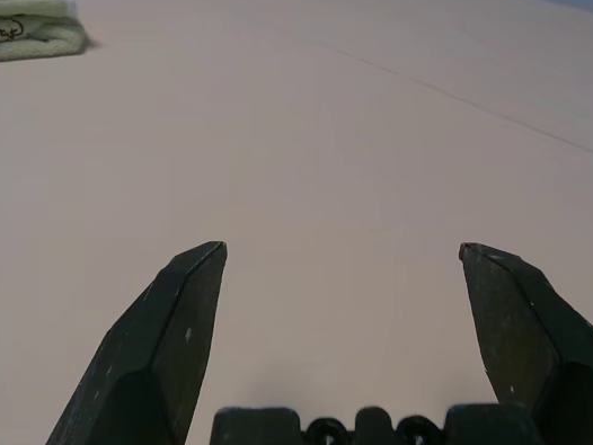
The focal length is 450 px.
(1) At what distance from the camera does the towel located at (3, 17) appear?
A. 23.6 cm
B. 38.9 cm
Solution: B
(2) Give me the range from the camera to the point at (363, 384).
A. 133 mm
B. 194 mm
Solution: B
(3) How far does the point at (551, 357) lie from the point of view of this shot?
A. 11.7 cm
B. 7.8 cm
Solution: B
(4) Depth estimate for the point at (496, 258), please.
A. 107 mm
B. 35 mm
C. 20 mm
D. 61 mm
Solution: A
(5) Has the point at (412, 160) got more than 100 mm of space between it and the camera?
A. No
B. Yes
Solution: B
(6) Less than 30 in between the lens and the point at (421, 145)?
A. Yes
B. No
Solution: A
